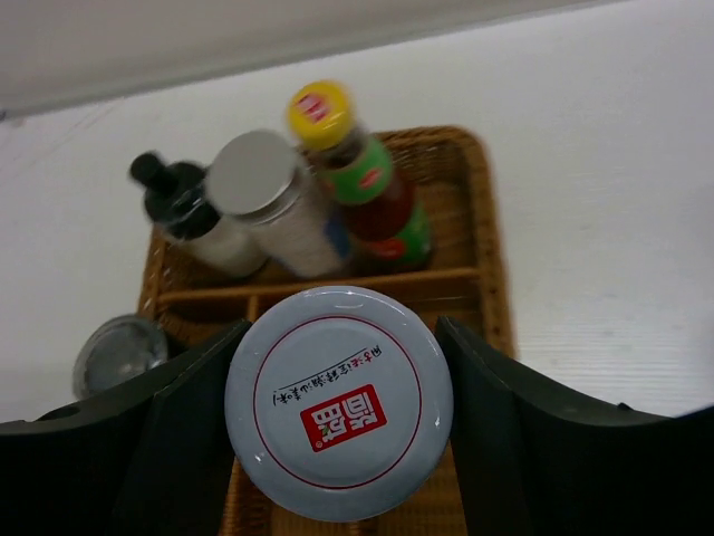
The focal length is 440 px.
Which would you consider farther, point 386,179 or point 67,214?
point 67,214

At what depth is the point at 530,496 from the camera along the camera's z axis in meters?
0.067

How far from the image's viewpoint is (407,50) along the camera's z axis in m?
0.475

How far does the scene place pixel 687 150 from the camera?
1.164 ft

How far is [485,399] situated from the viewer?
90 mm

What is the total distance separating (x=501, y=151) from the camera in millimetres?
399

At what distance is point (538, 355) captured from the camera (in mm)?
327

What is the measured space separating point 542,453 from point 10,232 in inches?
26.16

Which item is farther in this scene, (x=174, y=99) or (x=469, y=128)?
(x=174, y=99)

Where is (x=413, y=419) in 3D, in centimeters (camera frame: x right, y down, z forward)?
(1.3, 3.6, 10.7)

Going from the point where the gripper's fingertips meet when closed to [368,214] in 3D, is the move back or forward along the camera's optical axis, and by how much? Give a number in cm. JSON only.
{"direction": "forward", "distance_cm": 12.0}

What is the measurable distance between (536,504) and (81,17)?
2.124 feet

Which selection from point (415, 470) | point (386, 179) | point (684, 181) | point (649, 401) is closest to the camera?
point (415, 470)

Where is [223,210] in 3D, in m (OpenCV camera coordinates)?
(-0.078, -0.036, 0.254)

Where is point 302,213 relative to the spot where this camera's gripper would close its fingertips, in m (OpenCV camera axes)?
(-0.030, -0.055, 0.122)

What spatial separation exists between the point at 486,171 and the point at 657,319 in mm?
164

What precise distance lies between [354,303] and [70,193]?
55.8cm

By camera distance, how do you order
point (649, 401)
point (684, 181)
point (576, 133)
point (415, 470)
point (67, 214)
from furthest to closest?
point (67, 214)
point (576, 133)
point (684, 181)
point (649, 401)
point (415, 470)

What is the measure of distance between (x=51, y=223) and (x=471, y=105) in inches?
19.69

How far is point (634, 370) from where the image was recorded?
30.7 centimetres

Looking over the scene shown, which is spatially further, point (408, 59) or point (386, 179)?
point (408, 59)

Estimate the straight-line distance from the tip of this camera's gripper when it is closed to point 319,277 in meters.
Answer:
0.194

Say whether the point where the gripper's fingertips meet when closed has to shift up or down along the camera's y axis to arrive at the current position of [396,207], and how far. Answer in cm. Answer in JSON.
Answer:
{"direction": "up", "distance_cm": 6.0}

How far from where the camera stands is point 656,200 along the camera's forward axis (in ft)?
1.136

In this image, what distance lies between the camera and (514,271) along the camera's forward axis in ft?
1.164

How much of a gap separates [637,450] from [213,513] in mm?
99

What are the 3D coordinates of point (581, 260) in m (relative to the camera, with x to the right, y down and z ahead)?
(0.176, -0.009, 0.344)
